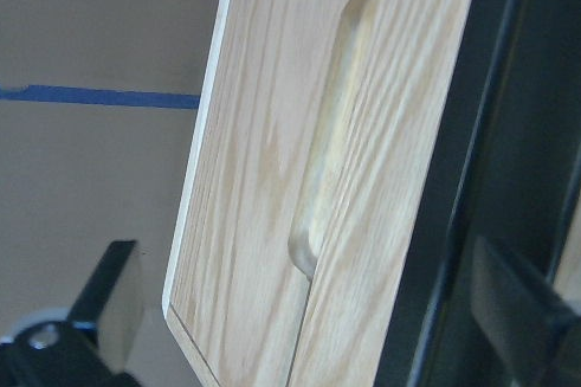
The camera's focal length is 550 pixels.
**Question:** Robot, is the bar at (x=482, y=136) under 20 mm from your finger tips?
[A] Yes [B] No
**Answer:** [B] No

